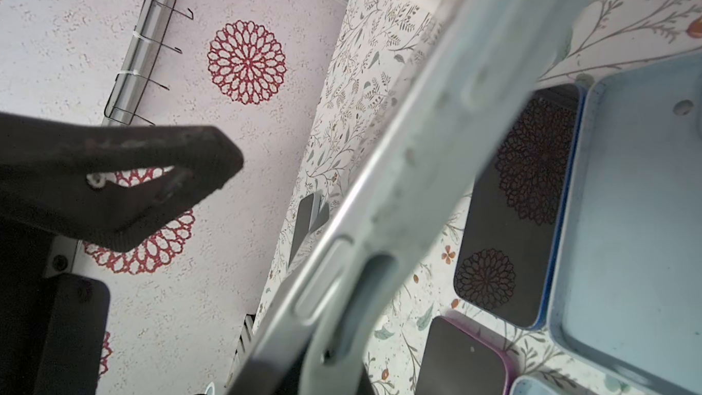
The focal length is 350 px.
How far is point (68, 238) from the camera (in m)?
0.113
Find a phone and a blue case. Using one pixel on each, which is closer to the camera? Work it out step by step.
Phone: at (466, 370), depth ≈ 23.0 cm
Blue case: at (655, 312), depth ≈ 16.0 cm
Comparison: 16.0 < 23.0
Closer: blue case
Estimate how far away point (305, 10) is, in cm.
80.8
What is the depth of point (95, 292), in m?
0.115
